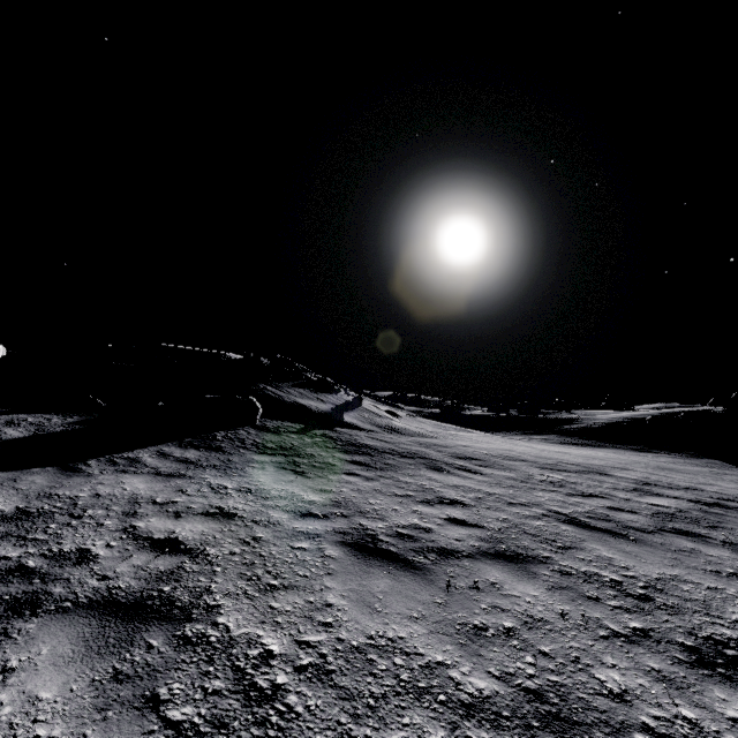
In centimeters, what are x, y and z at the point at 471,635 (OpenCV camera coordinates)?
(87, 229, 316)

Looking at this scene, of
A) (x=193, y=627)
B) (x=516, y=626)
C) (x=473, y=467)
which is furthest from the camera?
(x=473, y=467)

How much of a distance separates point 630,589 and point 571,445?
679 inches

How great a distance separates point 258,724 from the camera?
85.5 inches

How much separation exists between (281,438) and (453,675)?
9.02 m

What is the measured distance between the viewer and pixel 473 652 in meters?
2.97

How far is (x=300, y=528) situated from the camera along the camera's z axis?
5.01 metres

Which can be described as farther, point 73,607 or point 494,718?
point 73,607

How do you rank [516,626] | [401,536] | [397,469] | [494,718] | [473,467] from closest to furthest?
[494,718] < [516,626] < [401,536] < [397,469] < [473,467]

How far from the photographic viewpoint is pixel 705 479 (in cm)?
1220

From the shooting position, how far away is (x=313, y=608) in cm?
332

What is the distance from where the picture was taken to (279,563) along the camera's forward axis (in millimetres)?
4039

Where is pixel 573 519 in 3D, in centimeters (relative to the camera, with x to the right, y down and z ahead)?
(369, 271, 665)

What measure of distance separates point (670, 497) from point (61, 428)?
48.2 ft

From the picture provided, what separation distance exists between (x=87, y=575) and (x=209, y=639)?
5.13 ft

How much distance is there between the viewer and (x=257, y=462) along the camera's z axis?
848 centimetres

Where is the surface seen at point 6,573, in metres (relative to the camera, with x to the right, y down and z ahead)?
(-3.30, 1.86, 3.36)

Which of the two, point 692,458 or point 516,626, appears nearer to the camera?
point 516,626

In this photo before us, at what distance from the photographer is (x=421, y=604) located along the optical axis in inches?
139

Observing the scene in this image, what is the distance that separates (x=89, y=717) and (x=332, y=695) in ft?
4.61

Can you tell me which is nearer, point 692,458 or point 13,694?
point 13,694

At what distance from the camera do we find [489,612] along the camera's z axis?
352cm

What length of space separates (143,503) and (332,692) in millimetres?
4169
